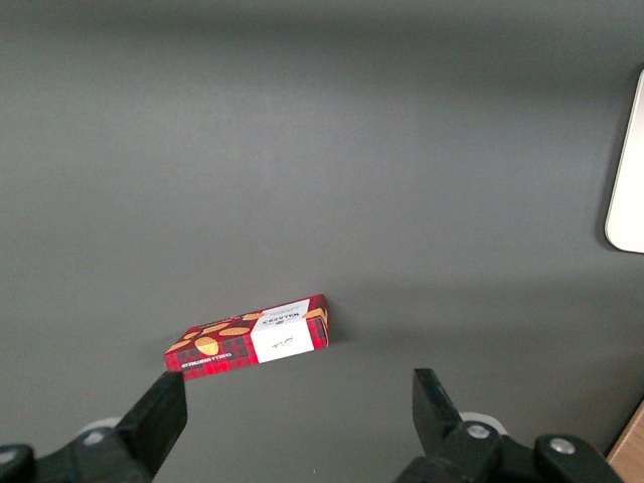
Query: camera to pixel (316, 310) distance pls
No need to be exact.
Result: about 497 millimetres
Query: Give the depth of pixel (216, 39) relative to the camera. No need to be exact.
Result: about 508 millimetres
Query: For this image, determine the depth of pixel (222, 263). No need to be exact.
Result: about 556 millimetres
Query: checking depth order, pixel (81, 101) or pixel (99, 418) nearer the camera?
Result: pixel (81, 101)
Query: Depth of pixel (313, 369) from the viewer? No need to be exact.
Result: about 577 millimetres
